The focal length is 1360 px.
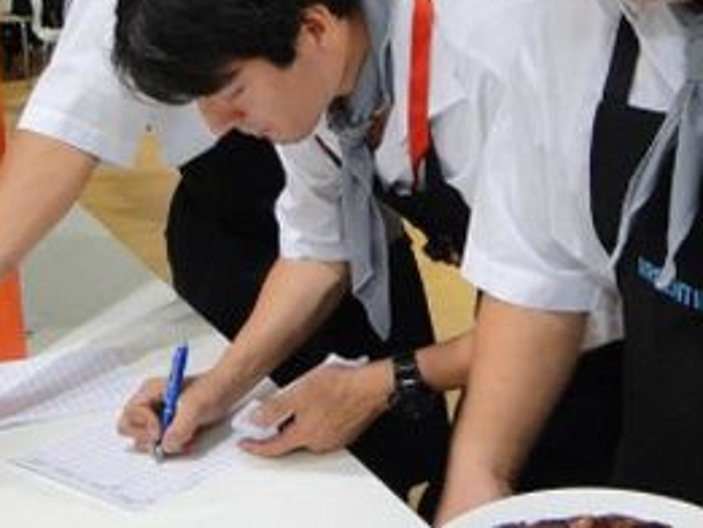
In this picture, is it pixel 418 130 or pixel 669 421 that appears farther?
pixel 418 130

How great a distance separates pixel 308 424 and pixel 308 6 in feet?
1.55

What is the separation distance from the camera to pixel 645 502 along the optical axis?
1238mm

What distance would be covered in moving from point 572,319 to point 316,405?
0.98ft

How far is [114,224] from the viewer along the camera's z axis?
563 cm

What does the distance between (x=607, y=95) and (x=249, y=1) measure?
0.42 meters

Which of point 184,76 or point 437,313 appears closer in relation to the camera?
point 184,76

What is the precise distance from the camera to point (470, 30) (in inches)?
65.6

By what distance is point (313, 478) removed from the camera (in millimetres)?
1457

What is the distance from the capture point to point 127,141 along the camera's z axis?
197cm

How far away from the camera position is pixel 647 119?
4.38 feet

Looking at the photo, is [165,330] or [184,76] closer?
[184,76]

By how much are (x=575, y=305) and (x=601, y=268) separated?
0.06 meters

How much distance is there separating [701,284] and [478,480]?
0.34m

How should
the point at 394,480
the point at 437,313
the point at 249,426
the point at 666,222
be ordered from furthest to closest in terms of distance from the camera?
the point at 437,313
the point at 394,480
the point at 249,426
the point at 666,222

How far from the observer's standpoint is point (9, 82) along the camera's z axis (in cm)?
884

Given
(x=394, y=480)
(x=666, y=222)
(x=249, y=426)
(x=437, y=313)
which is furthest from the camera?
(x=437, y=313)

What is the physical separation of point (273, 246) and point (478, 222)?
0.74 meters

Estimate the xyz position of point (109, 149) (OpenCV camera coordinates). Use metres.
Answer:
(-0.34, -0.16, 1.95)

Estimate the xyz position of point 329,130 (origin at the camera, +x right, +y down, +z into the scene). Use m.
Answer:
(-0.03, -0.17, 1.75)

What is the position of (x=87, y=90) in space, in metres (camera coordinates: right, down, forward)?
(-0.37, -0.24, 1.94)

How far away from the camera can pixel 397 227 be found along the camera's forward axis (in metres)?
2.04

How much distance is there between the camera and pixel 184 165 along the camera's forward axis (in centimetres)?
220
